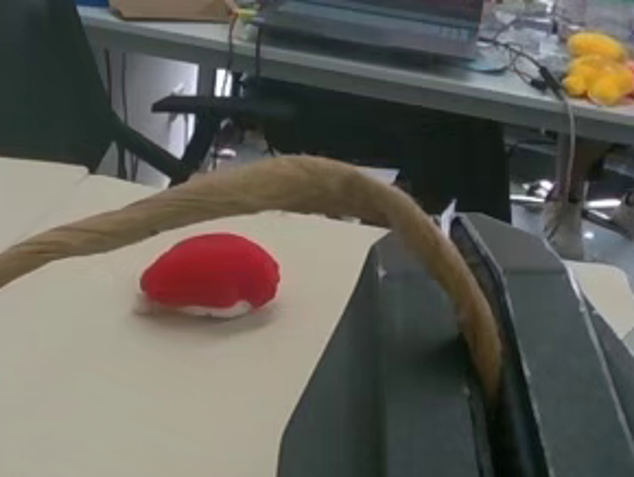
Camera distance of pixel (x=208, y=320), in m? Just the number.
0.493
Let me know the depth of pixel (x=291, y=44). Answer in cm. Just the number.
121.8
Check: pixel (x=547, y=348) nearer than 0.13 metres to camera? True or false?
true
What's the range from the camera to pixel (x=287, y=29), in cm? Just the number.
120.1
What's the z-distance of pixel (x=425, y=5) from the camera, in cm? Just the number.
126.6
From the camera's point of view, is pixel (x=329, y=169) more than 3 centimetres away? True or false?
true
